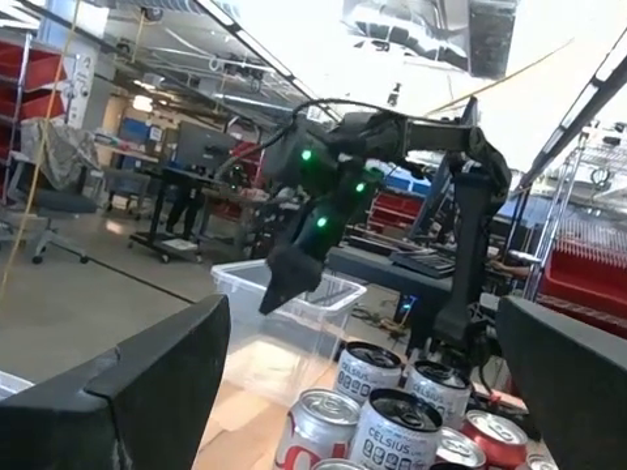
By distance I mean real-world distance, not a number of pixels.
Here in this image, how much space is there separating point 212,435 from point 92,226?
528.3 centimetres

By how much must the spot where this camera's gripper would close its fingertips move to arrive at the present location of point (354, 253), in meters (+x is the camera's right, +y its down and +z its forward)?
(0.111, 0.037, 1.167)

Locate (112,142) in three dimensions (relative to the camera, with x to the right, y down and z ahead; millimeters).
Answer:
(-2333, -1073, 5000)

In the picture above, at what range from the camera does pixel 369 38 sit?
4.169 metres

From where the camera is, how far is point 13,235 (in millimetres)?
3923

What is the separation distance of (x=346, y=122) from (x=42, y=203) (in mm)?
3979

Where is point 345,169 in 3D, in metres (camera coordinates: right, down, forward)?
(0.037, -0.075, 0.482)

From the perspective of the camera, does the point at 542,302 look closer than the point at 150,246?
Yes

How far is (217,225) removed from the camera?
18.381ft

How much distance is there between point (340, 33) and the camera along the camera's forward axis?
4.258 m

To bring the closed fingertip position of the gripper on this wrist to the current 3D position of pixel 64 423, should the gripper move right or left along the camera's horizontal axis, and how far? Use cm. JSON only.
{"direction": "left", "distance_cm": 4.3}

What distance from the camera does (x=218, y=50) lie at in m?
4.987

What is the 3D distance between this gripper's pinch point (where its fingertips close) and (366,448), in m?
0.205

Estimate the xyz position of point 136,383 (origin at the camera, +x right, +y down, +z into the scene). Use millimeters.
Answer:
(-27, 22, 64)

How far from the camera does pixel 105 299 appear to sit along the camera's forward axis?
3177 millimetres

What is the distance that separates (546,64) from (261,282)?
3794 millimetres

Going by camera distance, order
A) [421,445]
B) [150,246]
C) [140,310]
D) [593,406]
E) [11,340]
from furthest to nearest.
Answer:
1. [150,246]
2. [140,310]
3. [11,340]
4. [421,445]
5. [593,406]

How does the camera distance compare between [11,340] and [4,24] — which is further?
[4,24]

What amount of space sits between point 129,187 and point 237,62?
6.728ft

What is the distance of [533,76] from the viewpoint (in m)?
3.584

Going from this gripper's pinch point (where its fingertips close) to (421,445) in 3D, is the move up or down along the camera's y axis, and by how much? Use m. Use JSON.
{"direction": "down", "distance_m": 0.114}

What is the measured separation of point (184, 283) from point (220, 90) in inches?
100.10

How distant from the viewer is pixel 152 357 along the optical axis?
0.072 meters

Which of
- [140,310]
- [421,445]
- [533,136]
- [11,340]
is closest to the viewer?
[421,445]

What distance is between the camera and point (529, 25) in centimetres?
328.6

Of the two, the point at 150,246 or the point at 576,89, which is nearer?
the point at 576,89

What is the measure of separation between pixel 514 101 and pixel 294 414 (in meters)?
4.180
